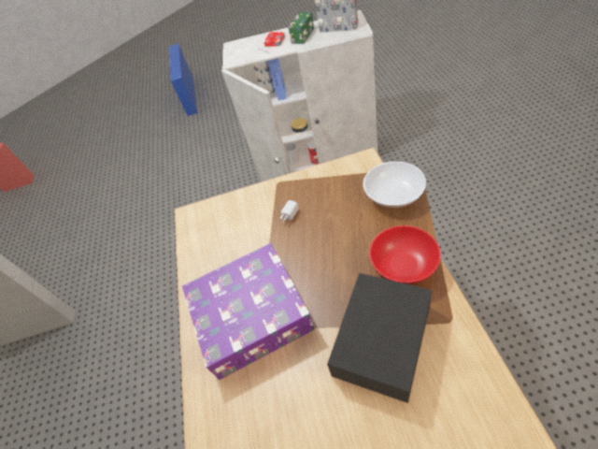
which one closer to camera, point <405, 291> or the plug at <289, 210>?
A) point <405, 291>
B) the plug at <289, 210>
A
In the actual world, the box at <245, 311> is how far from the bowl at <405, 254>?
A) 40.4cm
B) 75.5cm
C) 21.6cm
A
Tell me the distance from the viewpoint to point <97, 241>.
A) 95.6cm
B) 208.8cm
B
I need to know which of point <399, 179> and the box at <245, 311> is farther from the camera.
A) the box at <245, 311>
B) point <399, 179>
B
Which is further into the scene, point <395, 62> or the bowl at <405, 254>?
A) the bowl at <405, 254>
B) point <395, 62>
B
